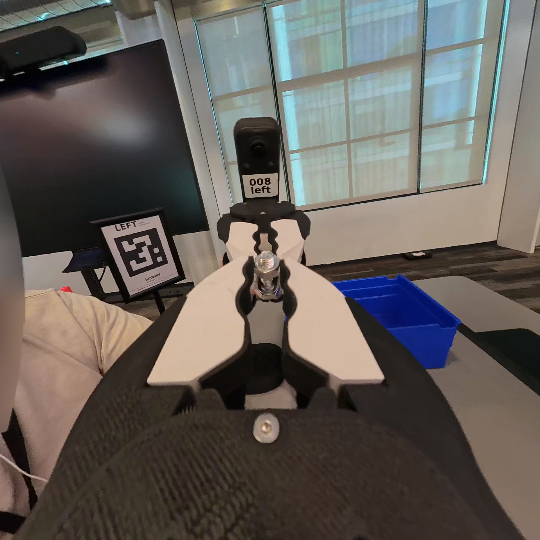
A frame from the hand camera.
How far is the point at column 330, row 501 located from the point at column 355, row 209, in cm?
The straight-line distance between the point at column 330, row 501 and the point at column 355, row 209 is 303.5cm.

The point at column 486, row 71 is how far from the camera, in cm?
The estimated depth of the point at column 486, row 71 from the camera is 232.6cm.

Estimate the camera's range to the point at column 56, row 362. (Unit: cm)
Relative to the camera, the point at column 56, row 362 sits at a depth of 32.7cm.

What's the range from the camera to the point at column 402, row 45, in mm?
The estimated depth of the point at column 402, row 45 from the camera is 2296mm.

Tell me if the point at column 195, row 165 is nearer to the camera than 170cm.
no

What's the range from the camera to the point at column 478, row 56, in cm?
The range from the camera to the point at column 478, row 56 is 229.2cm.

